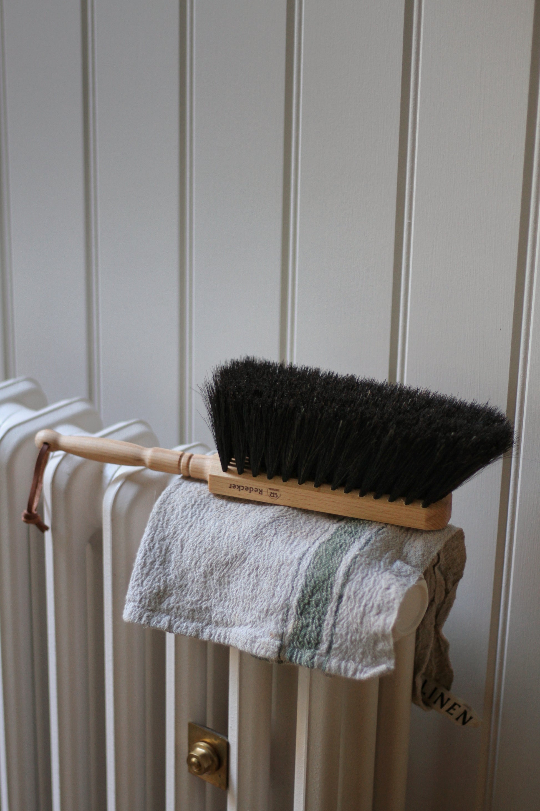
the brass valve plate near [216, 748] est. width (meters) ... 0.035
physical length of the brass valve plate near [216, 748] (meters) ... 0.061
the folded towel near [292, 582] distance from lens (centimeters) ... 65.2
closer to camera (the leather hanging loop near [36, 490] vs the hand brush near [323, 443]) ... hand brush
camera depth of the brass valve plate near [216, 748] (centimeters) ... 77.1
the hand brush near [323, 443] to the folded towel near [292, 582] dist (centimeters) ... 9.7
